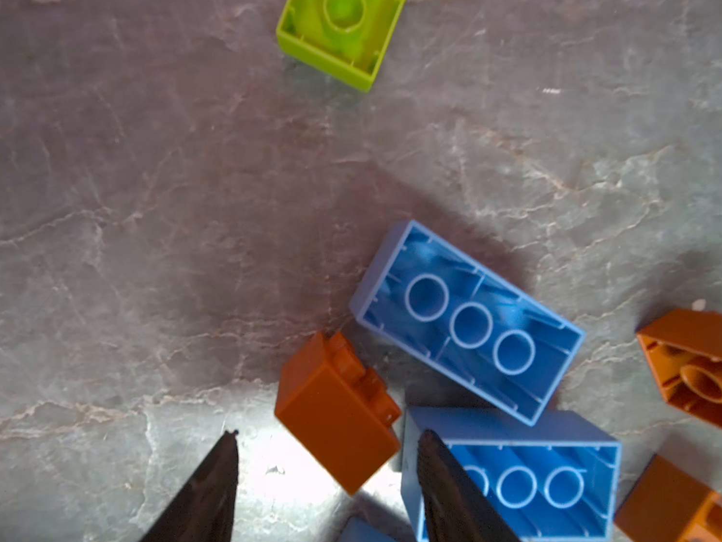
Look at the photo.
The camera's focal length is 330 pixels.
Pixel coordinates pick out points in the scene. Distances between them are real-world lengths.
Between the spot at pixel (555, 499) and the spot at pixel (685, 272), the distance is 9.5 centimeters.
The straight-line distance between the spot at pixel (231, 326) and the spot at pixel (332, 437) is 5.0 centimeters.
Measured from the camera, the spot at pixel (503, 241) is 12.5 centimeters away.
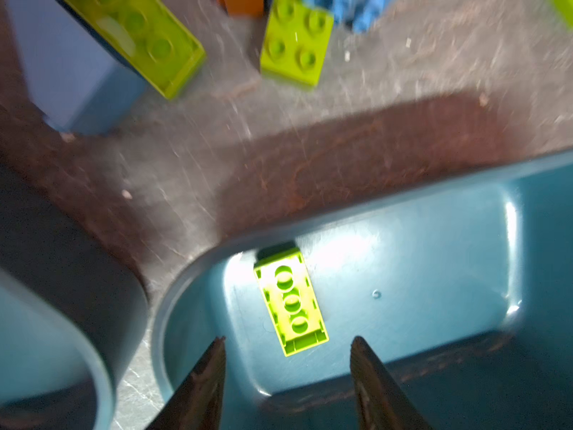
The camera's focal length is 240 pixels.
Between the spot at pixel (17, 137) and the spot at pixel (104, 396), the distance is 14.1 centimeters.
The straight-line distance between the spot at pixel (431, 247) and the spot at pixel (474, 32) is 12.9 centimeters.
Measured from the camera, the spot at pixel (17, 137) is 13.8 centimeters away.
